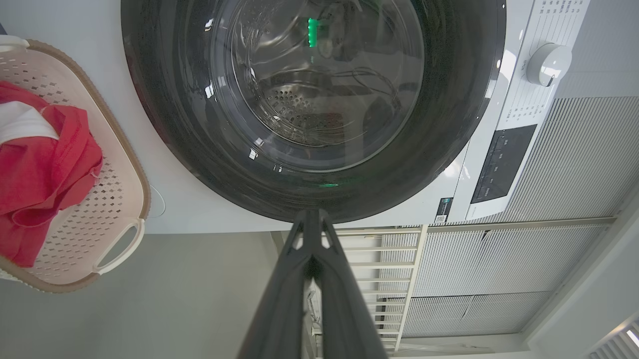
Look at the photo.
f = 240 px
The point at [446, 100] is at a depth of 34.0 cm.
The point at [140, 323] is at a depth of 60.6 cm.
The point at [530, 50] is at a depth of 31.1 cm.
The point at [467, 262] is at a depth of 177.4 cm.
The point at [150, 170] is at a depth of 45.3 cm.
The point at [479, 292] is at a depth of 194.5 cm.
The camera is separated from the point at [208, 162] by 40.7 cm.
